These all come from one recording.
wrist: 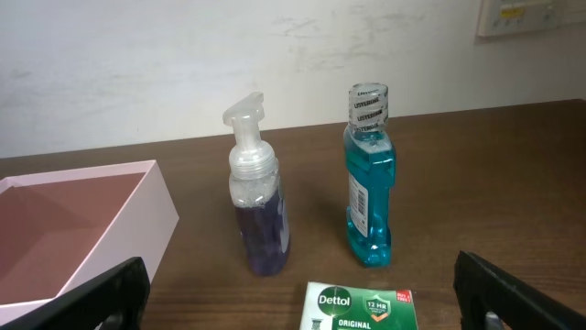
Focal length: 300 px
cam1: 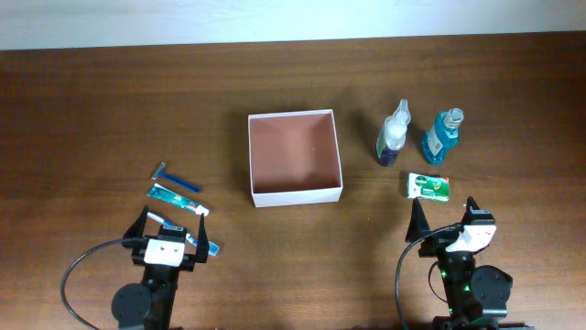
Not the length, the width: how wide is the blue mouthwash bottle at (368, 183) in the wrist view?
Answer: approximately 0.039 meters
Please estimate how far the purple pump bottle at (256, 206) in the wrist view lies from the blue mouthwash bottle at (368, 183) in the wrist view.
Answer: approximately 0.096 meters
